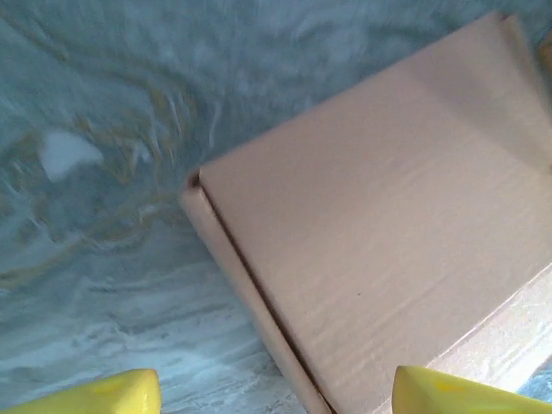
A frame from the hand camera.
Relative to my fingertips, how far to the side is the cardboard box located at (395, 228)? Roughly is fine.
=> right: 4 cm
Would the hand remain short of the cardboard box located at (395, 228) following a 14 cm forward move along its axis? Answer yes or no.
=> no
